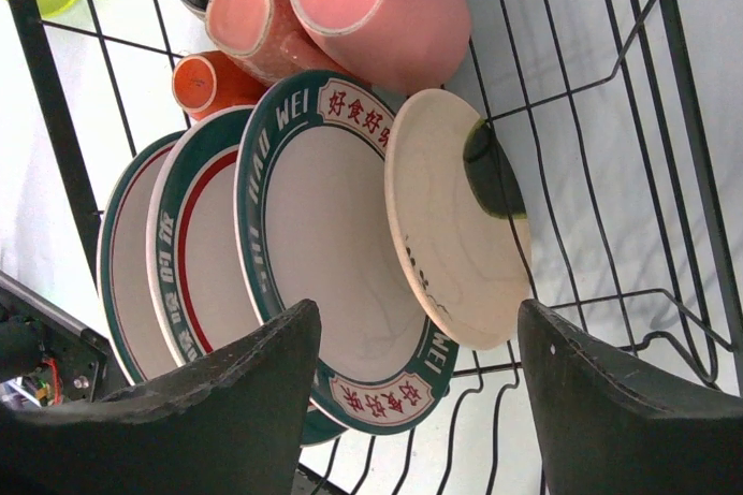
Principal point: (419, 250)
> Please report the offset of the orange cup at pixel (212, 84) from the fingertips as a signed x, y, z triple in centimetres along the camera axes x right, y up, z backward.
(-13.8, 12.9, -15.7)
